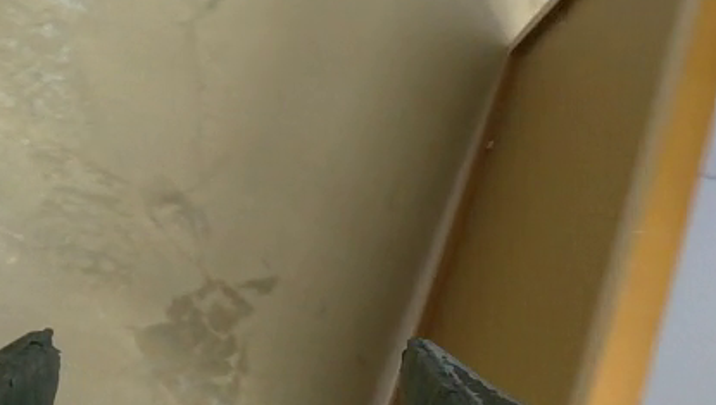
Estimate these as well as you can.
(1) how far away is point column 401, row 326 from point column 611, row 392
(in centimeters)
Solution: Around 33.8 cm
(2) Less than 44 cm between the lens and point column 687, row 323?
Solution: Nope
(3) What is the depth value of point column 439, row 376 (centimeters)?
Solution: Around 11.9 cm
